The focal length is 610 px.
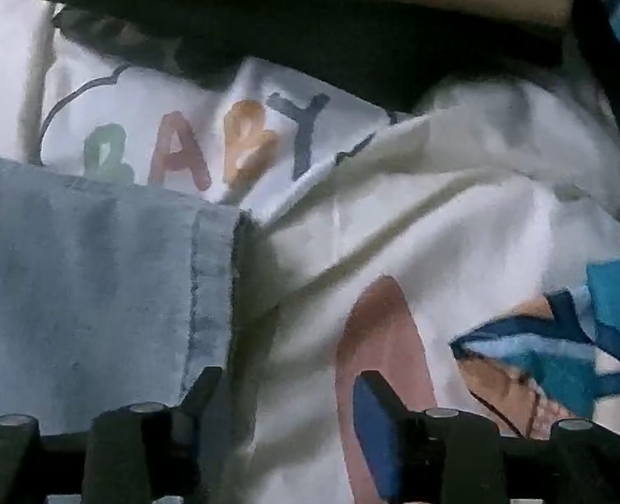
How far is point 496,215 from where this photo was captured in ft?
0.825

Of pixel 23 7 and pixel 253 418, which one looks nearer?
pixel 253 418

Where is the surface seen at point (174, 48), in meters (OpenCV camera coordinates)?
(-0.065, -0.099, 0.281)

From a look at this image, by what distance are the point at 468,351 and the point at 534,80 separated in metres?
0.157

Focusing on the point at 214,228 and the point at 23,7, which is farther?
the point at 23,7

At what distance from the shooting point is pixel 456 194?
0.262 m

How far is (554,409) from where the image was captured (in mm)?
221

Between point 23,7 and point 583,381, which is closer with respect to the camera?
point 583,381

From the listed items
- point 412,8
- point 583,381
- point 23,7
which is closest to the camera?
point 583,381

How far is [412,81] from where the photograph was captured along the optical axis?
28.3 cm

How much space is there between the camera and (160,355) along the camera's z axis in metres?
0.237

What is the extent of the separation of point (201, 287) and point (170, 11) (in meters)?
0.136

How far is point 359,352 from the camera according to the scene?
9.74 inches

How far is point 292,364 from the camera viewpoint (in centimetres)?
24.6

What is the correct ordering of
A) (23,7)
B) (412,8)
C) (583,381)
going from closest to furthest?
(583,381), (412,8), (23,7)

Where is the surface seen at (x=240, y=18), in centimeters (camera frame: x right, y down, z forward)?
(-3.3, -11.1, 27.5)

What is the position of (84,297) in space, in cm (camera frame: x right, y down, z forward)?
(-9.5, 1.9, 24.7)

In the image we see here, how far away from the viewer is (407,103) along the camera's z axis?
28.9 centimetres

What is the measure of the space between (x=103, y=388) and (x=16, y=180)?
107 mm

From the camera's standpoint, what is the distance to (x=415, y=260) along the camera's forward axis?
0.824ft

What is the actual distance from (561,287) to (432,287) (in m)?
0.054

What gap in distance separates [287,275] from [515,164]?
116 millimetres

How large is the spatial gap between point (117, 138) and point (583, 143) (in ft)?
0.746
